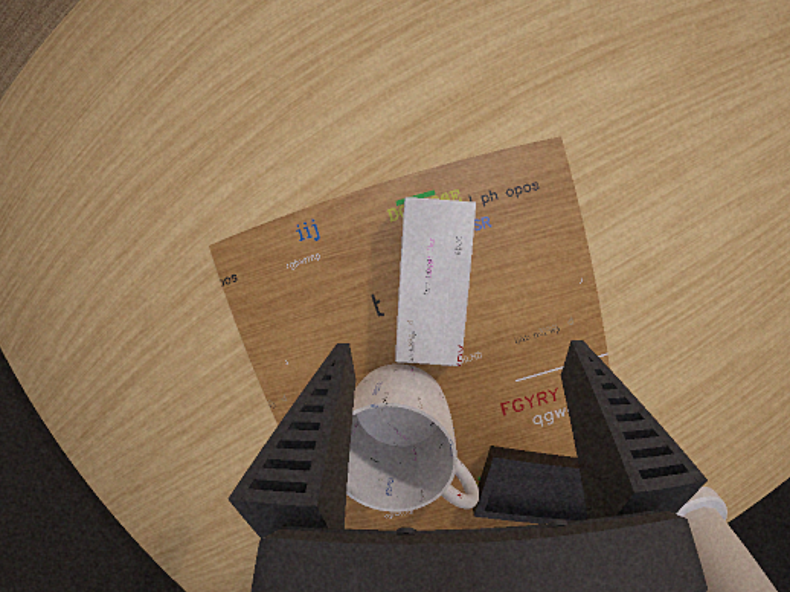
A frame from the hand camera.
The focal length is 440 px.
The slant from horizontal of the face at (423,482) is 89 deg.
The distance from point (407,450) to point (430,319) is 0.11 m.
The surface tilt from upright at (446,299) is 90 deg.
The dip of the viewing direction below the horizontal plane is 77 deg.
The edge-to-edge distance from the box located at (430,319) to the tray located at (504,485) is 0.08 m.
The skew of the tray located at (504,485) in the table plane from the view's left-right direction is 11 deg.
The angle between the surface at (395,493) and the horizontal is 89 deg.
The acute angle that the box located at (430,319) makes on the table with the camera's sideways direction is 87 deg.
